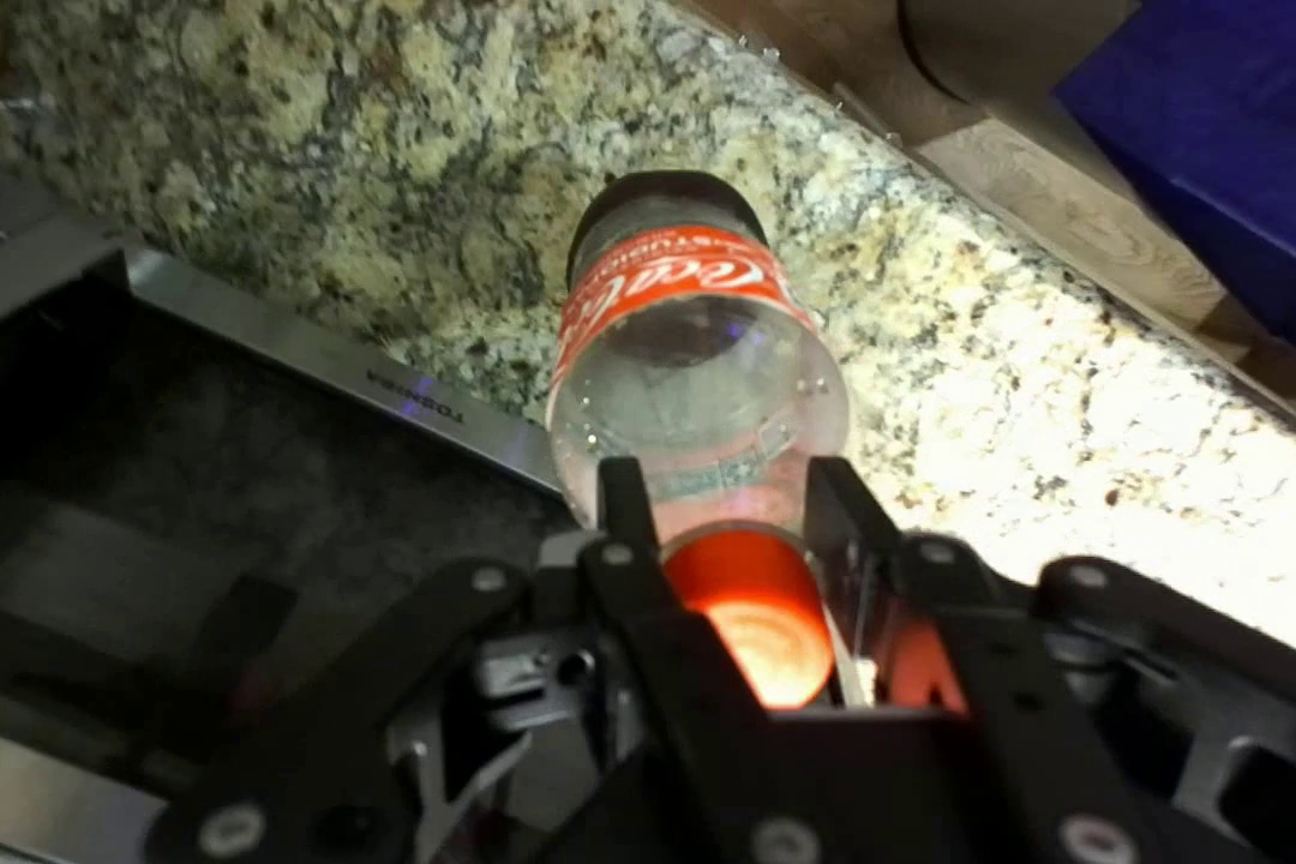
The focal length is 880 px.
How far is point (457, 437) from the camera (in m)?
0.388
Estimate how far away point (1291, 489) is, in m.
0.433
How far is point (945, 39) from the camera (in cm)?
97.8
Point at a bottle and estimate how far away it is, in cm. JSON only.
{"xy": [696, 382], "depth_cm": 19.3}
